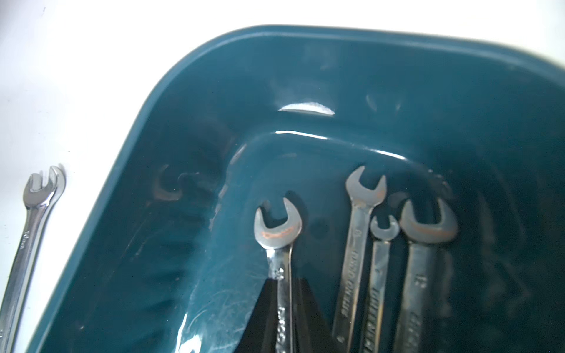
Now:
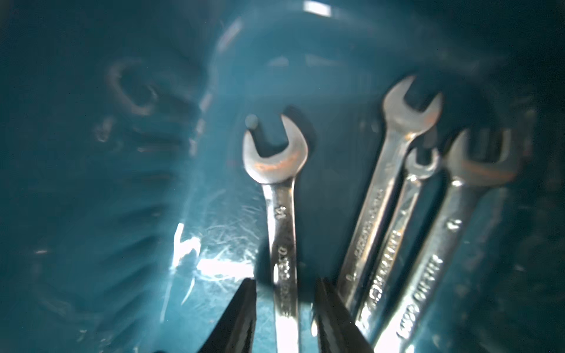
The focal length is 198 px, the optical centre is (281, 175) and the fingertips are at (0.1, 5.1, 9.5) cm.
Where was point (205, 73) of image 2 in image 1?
[224, 174]
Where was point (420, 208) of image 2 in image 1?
[391, 266]
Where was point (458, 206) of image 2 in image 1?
[420, 263]
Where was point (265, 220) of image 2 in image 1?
[264, 282]
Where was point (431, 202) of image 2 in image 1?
[399, 260]
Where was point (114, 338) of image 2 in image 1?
out of view
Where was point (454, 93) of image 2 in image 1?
[394, 175]
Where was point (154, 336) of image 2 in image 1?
out of view
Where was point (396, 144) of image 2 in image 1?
[360, 214]
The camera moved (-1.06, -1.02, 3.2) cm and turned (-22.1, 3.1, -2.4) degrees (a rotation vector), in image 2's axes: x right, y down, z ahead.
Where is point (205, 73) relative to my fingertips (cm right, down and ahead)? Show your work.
Same point in image 1: (224, 174)
Lens distortion: small, but non-square pixels can throw off triangulation
Depth ≈ 8.6 cm
Right of the camera ≈ -3.3 cm
Down from the camera ≈ -4.1 cm
Offset = (right, down, depth) - fingertips = (-3.3, -4.1, 8.6) - (0.1, 5.1, 9.5) = (-3.4, -9.2, -0.9) cm
Between the fingers? no
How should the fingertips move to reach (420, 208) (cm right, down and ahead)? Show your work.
Same point in image 1: (391, 266)
Lens distortion: small
Corrected for the turn = (391, 266) rotated by (22.1, -3.1, 2.4) degrees = (366, 186)
Parallax in x = 366 - 420 = -54 px
Pixels from centre = 366 - 281 = 85 px
Depth = (focal length · move right - pixels from centre · move ahead) / parallax = (198 · (-1.06) - 85 · 3.2) / (-54) = (-209.88 - 272) / (-54) = -481.88 / (-54) = 8.9 cm
Right of the camera = (x - centre x) · depth / focal length = (420 - 281) · 8.9 / 198 = 6.2 cm
Down from the camera = (y - centre y) · depth / focal length = (208 - 175) · 8.9 / 198 = 1.5 cm
Offset = (right, down, depth) - fingertips = (6.2, 1.5, 8.9) - (0.1, 5.1, 9.5) = (6.1, -3.6, -0.6) cm
Between the fingers? no
